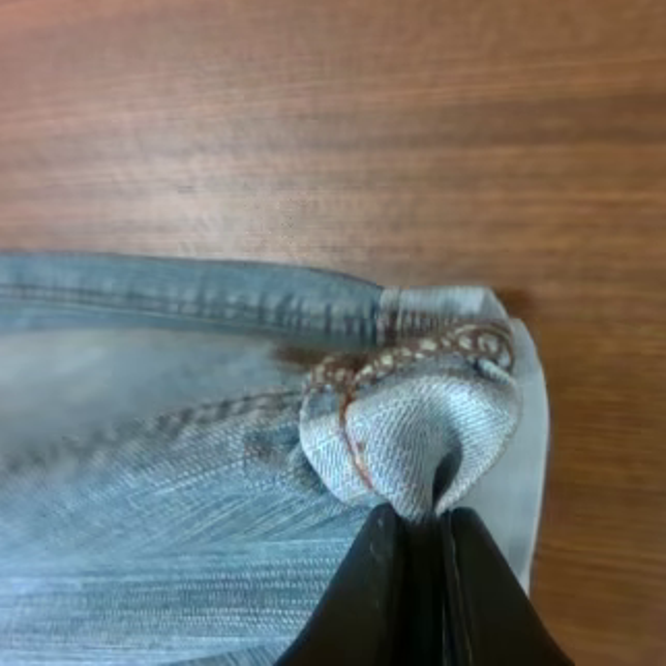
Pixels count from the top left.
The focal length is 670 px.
Say whether the garment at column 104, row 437 is left of the gripper. (yes/no) -> Yes.
